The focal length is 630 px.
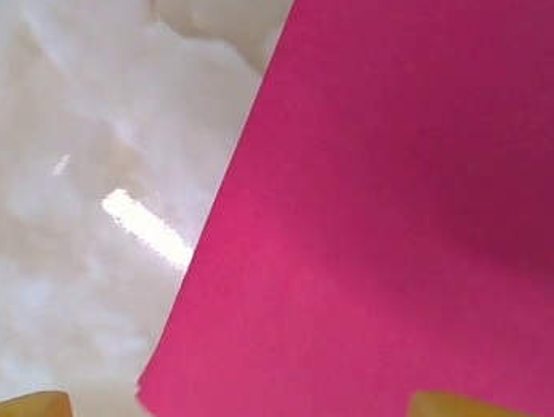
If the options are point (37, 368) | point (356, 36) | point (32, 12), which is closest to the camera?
point (356, 36)

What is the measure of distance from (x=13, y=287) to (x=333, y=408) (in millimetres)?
91

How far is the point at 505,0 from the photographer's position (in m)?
0.118

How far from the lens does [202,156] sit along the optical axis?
143mm

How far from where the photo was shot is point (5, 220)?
6.48 inches

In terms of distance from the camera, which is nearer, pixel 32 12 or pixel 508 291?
pixel 508 291

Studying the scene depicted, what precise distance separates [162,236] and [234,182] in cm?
2.4

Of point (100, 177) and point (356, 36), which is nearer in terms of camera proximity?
point (356, 36)

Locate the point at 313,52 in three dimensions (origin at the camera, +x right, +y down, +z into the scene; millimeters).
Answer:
(7, -33, 131)

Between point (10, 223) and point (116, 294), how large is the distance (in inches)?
1.41

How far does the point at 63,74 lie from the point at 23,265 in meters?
0.053

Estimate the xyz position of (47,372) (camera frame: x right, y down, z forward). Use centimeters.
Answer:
(-6.3, 4.5, 17.0)

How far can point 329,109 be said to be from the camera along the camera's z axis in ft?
0.433

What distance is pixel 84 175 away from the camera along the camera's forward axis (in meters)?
0.154

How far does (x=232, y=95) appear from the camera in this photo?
13.8 centimetres

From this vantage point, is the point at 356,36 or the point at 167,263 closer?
the point at 356,36

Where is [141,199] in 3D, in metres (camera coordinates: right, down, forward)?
(-0.033, -0.002, 0.150)

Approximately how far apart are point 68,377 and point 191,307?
0.045m

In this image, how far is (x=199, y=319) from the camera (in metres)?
0.150

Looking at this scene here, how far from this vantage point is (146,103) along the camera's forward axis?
0.145m

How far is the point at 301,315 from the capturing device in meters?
0.143

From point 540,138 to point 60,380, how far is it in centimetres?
13.3

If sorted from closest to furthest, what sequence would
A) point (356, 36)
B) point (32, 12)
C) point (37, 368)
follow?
point (356, 36)
point (32, 12)
point (37, 368)
